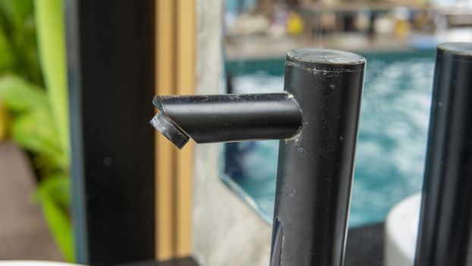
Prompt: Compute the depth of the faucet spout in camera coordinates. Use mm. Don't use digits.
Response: five hundred seventeen millimetres

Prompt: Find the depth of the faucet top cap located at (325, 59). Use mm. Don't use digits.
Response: five hundred thirty-nine millimetres

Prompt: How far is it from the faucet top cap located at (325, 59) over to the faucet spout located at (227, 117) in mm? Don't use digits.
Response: seventy-six millimetres

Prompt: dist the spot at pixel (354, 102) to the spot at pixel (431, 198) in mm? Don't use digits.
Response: ninety-six millimetres

